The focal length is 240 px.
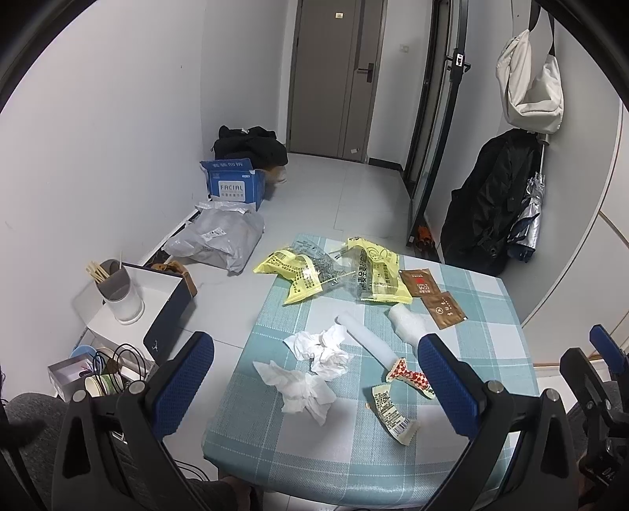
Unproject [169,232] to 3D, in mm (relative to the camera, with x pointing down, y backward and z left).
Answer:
(-155, -931, 638)

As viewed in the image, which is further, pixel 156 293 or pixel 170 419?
pixel 156 293

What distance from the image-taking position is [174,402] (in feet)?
0.212

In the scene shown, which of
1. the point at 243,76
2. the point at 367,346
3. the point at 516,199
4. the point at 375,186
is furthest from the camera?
the point at 375,186

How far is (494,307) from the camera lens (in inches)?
12.86

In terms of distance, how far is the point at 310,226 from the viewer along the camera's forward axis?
1213 mm

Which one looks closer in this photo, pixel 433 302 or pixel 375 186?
pixel 433 302

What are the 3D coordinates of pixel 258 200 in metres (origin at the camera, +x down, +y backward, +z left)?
(-0.364, -1.250, 0.299)

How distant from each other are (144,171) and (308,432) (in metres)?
0.945

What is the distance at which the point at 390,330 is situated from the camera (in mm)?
292

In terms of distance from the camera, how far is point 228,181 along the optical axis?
44.62 inches

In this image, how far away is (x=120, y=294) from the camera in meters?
0.494

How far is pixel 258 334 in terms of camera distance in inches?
10.63

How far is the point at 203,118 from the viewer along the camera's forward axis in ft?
3.056

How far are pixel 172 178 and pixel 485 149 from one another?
114.3cm

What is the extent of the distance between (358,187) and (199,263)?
124.8 cm

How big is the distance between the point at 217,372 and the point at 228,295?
0.297 meters

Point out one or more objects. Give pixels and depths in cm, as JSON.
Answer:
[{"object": "white foam roll", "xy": [366, 338], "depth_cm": 27.1}, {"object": "red-checked wrapper", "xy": [409, 377], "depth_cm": 23.0}, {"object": "barcode wrapper", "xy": [393, 413], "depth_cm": 19.8}, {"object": "grey plastic bag", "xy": [220, 240], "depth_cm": 85.3}, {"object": "blue carton", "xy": [236, 183], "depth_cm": 114.6}, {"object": "white foam wad", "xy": [407, 324], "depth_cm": 27.9}]
